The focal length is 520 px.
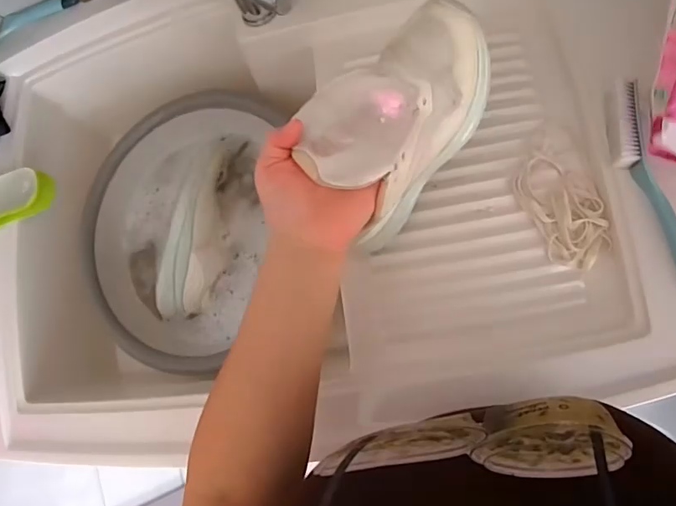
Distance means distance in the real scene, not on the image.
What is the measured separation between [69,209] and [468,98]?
556 millimetres

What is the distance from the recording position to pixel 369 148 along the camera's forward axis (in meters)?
0.388

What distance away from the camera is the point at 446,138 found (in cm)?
41.3

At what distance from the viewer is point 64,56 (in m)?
0.626

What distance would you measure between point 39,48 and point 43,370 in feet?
1.474

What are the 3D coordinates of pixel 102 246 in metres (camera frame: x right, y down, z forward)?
(-0.369, -0.010, 0.744)

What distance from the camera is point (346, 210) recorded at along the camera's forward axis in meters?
0.386

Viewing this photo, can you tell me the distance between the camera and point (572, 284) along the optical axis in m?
0.468

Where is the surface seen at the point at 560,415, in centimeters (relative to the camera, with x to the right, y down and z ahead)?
(11.6, 8.8, 24.6)

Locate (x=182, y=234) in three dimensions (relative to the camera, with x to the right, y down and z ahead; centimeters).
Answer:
(-21.2, -2.4, 67.7)

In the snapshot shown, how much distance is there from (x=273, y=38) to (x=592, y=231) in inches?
17.17

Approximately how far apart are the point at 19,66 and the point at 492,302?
2.400 feet

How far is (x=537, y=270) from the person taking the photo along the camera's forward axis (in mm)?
478

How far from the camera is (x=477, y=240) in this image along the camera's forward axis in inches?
19.62

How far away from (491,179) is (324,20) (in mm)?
283

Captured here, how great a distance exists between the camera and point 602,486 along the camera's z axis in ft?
0.666

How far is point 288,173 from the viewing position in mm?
387
